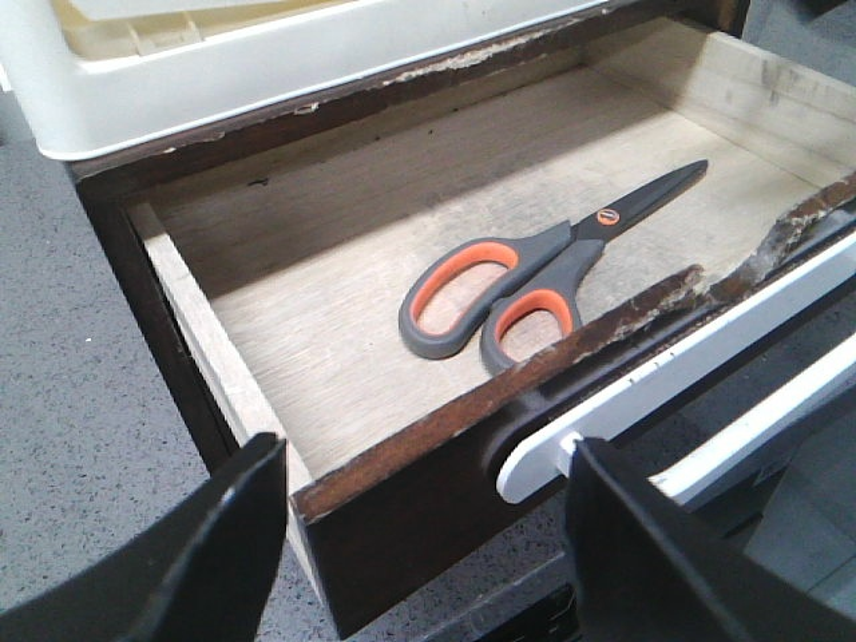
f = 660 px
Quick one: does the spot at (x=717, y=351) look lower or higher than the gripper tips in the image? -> The spot at (x=717, y=351) is higher in the image.
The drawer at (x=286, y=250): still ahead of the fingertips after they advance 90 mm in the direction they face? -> Yes.
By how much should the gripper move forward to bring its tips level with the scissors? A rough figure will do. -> Something like 202 mm.
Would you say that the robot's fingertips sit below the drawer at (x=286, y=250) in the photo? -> Yes.
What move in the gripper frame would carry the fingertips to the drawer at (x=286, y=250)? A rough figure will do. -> It's 65 mm to the left, 20 mm down and 209 mm forward.
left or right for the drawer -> The answer is left.
